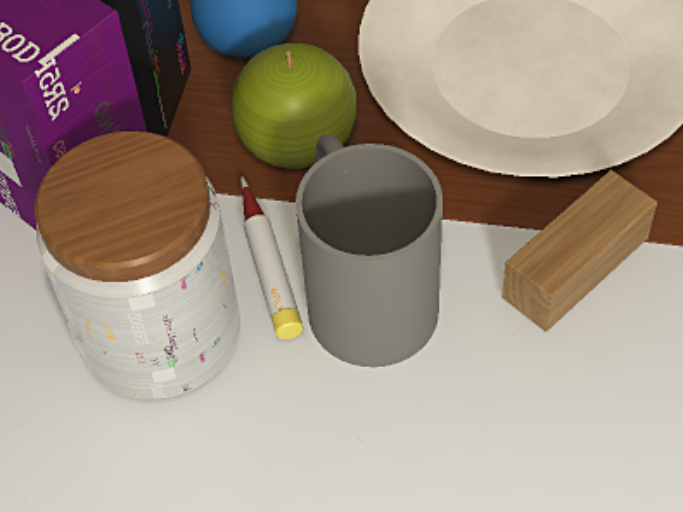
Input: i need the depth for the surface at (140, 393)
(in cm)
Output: ~68 cm
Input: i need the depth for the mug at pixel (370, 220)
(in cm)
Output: ~71 cm
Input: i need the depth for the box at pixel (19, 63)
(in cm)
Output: ~62 cm
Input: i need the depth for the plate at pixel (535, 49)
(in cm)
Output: ~82 cm
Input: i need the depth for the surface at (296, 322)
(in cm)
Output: ~70 cm
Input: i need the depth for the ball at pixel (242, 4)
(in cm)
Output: ~78 cm
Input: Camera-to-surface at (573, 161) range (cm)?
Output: ~75 cm
